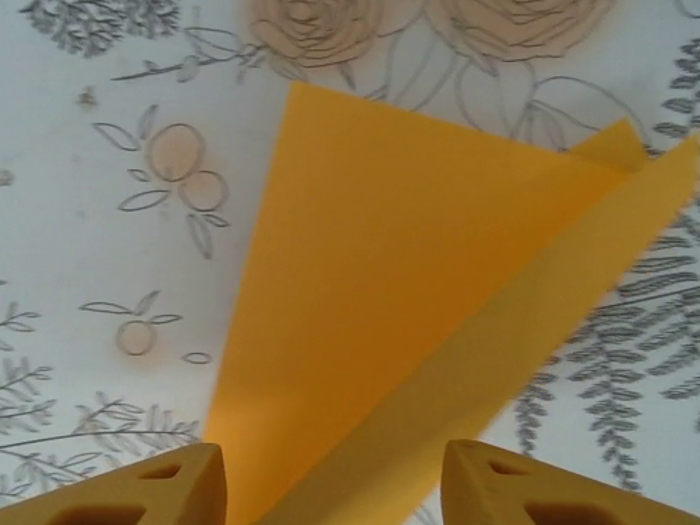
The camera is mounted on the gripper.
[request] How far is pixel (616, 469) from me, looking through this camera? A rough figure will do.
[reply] 5 inches
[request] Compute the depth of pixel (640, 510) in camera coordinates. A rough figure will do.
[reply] 3 inches
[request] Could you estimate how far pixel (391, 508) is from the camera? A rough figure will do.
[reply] 5 inches
